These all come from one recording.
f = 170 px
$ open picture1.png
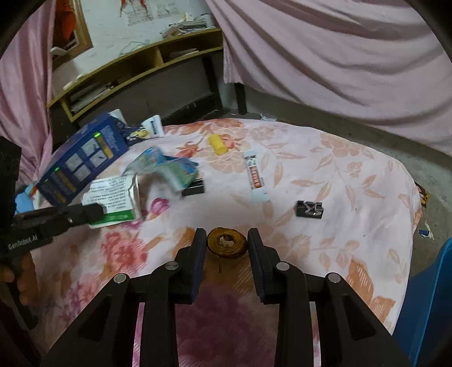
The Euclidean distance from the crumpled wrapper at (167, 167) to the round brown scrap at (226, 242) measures 9.6 cm.
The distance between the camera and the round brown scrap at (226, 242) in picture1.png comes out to 11.3 cm.
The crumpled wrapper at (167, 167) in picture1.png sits 16.3 cm from the camera.
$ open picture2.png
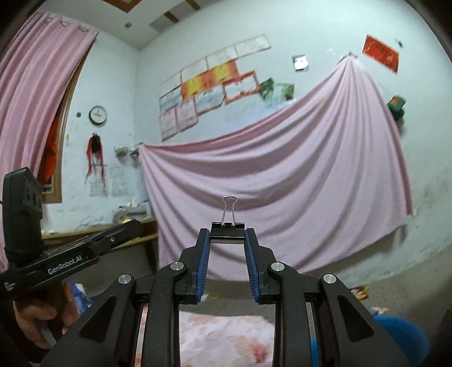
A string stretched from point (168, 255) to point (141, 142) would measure 104.0 cm.
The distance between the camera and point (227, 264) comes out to 104.5 cm.
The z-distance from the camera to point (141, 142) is 147.5 cm.
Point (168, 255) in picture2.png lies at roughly 125.7 cm from the camera.
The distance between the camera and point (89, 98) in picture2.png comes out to 112.5 cm.
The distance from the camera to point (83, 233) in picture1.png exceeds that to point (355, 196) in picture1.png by 2.2 cm.
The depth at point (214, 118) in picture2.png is 120.4 cm.
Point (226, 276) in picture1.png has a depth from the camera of 11.0 cm.
